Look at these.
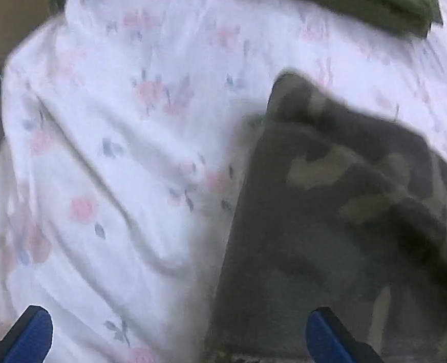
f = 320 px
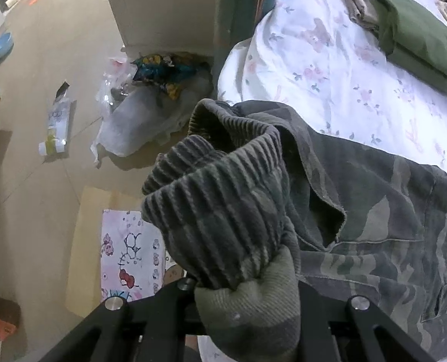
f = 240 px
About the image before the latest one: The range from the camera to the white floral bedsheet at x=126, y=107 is 22 centimeters.
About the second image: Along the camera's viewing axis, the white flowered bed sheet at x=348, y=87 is 28 centimeters out.
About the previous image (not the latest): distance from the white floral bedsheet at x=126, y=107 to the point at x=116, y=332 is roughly 15 centimeters
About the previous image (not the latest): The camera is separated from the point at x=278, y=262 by 17 centimeters.
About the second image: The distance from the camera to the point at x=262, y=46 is 28 centimeters.
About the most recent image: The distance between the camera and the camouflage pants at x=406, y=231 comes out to 20 centimeters.
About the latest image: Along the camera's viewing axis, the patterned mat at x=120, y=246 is 51 centimeters out.
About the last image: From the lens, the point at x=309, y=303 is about 7 centimeters away.
